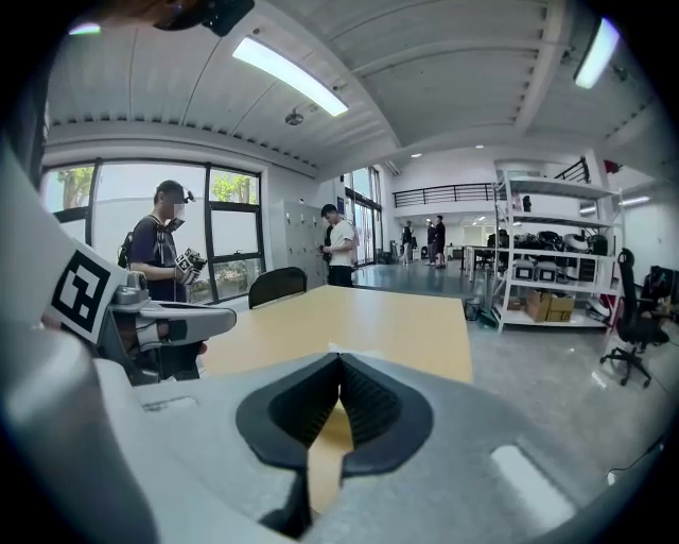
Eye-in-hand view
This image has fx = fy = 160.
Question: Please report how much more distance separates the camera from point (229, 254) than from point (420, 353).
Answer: About 5.7 ft.

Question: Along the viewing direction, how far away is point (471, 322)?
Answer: About 5.8 ft.

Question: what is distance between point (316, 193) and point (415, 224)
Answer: About 11.3 ft.

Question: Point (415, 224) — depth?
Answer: About 16.2 ft.

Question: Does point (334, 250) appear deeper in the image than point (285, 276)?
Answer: Yes.

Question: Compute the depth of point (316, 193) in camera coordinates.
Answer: About 10.5 ft.

